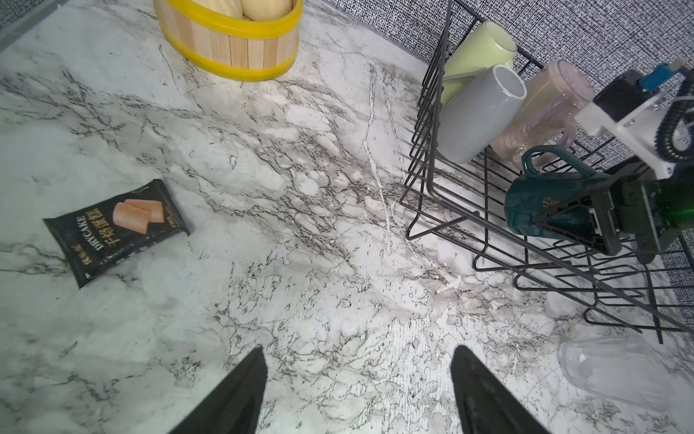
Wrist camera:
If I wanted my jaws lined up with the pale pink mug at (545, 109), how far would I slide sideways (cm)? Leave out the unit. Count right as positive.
25.9
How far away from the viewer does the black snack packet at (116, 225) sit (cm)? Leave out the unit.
18.4
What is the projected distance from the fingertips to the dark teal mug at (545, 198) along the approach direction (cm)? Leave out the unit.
19.1
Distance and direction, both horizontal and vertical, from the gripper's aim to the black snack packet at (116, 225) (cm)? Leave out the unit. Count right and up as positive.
-18.2, 0.3
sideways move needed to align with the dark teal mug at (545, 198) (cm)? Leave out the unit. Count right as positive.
21.4
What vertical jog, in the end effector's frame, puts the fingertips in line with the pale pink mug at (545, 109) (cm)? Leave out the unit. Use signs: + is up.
6.7
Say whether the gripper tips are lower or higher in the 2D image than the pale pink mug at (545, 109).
lower
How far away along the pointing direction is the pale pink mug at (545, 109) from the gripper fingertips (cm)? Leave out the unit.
29.6
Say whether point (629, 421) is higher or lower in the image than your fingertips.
lower
